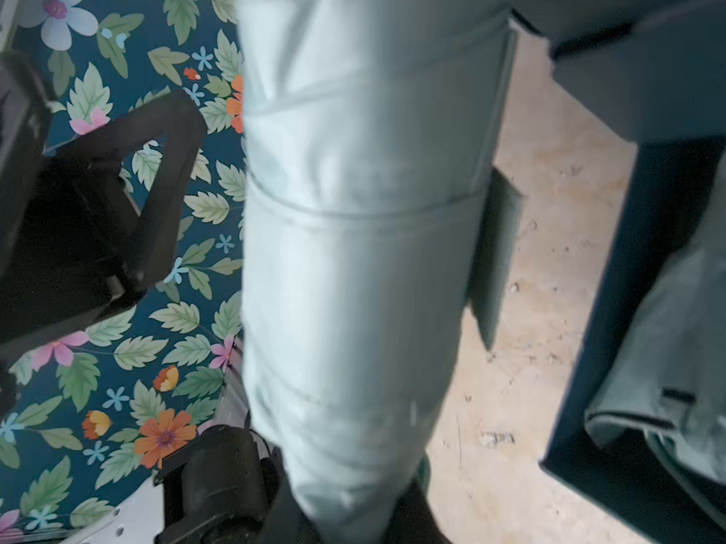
How far back from the lens is pixel (648, 345)? 0.188 m
How far back from the lens is pixel (680, 424)? 0.166 m
How far back from the lens is pixel (0, 541)? 0.540 m
How far back from the lens is pixel (591, 250)? 0.263 m
